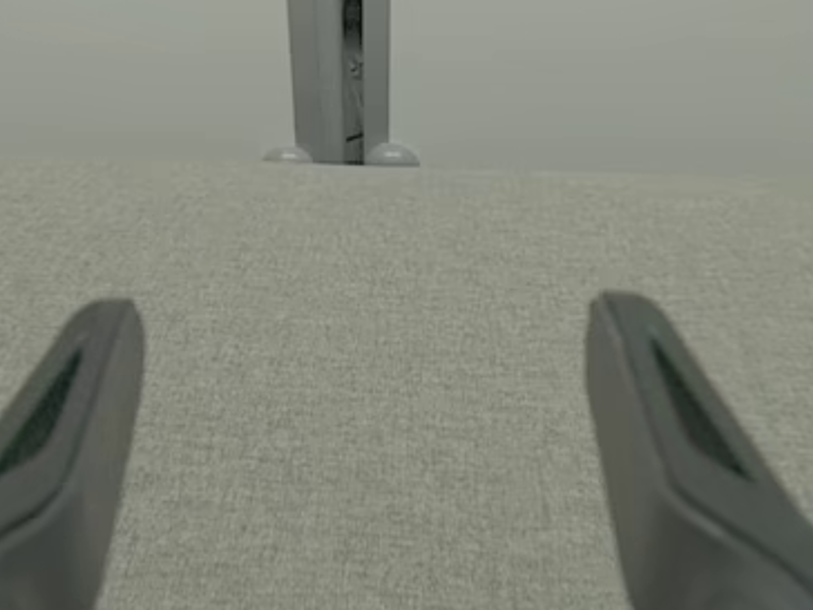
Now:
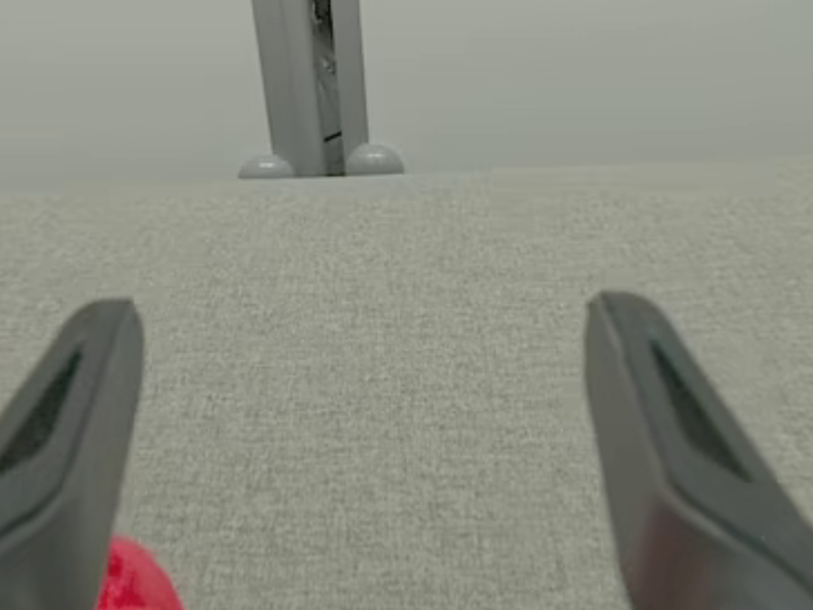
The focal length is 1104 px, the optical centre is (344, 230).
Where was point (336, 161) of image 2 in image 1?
[356, 158]
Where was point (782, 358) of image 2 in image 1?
[763, 351]
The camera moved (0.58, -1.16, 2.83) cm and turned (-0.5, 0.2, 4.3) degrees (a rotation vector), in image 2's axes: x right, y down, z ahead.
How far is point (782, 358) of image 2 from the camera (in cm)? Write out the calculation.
Same point in image 1: (763, 351)
Lens distortion: small
Corrected for the turn = (763, 351) rotated by (0.5, -0.2, -4.3) degrees = (766, 310)
Disparity in y = 310 - 358 = -48 px
Pixels from centre = 310 - 230 = 80 px
Depth = (focal length * move down - pixels from centre * move ahead) / disparity = (1104 * (-1.16) - 80 * 2.83) / (-48) = (-1280.64 - 226.4) / (-48) = -1507.04 / (-48) = 31.4 cm
